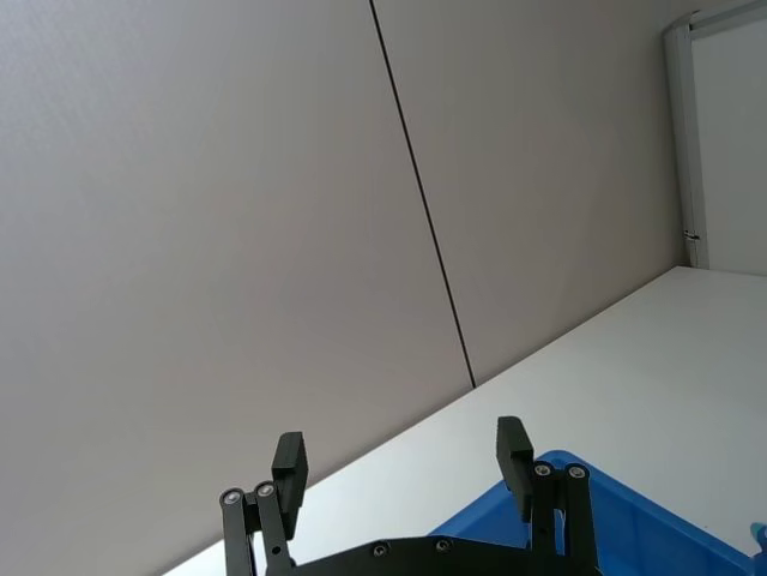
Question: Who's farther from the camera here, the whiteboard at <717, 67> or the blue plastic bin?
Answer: the whiteboard

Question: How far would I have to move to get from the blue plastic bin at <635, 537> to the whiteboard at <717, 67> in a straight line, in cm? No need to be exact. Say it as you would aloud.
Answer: fifty-nine centimetres

